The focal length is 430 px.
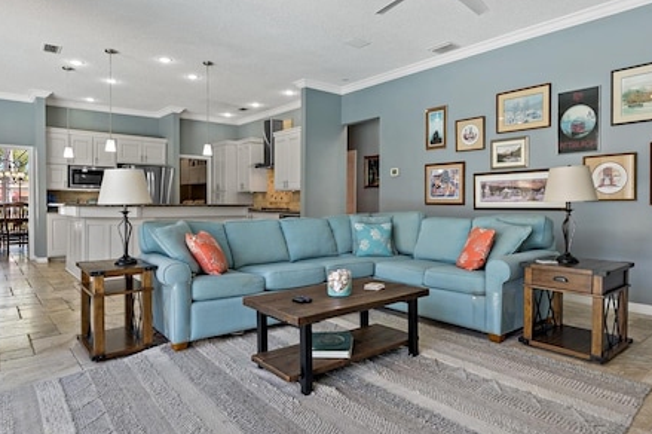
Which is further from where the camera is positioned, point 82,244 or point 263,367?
point 82,244

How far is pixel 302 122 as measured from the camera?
267 inches

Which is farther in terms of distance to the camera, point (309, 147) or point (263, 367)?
point (309, 147)

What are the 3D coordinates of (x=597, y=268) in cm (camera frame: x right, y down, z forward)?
(187, 35, 295)

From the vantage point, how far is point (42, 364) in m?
2.93

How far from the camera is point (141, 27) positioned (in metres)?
4.62

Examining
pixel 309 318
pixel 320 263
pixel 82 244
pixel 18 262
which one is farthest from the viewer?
pixel 18 262

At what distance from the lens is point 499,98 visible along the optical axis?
502cm

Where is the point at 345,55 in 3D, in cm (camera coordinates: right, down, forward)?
(25, -208, 551)

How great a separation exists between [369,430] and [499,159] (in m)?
3.89

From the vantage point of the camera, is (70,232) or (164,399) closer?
(164,399)

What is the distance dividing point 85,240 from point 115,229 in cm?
38

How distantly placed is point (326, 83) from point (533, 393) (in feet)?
18.1

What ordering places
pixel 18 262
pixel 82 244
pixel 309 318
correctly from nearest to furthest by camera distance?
pixel 309 318 → pixel 82 244 → pixel 18 262

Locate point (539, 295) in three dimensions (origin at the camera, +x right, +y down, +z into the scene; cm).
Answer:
(171, 62, 345)

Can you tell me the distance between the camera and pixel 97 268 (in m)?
3.15

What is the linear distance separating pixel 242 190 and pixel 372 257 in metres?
5.56

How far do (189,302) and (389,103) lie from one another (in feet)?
14.4

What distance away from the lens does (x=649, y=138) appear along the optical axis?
3.89m

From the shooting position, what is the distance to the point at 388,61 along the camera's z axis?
580 cm

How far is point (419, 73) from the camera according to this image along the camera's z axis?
5946 millimetres

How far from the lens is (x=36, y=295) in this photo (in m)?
5.00

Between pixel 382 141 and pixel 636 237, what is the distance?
351cm
